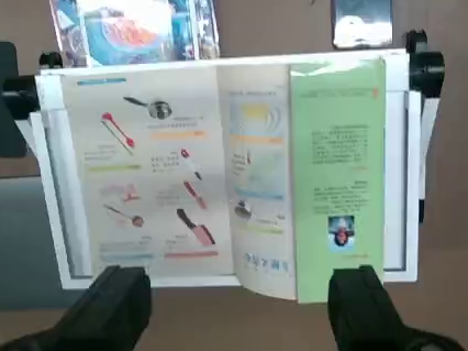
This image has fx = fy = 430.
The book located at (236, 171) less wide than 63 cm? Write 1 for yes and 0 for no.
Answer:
1
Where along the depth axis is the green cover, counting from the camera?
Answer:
39.0 cm
